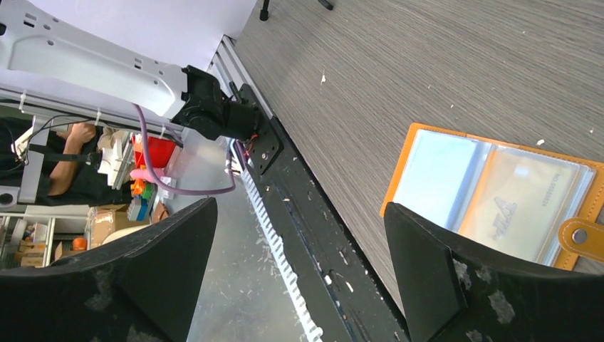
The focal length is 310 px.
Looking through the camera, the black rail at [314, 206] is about 41.4 centimetres away.
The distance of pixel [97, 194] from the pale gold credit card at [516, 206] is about 171.7 centimetres.
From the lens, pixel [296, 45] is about 50.3 centimetres away.
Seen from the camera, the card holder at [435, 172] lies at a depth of 28.6 centimetres.
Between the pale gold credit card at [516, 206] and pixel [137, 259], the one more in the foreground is pixel [137, 259].
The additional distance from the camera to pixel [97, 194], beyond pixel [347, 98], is 109.3 centimetres.
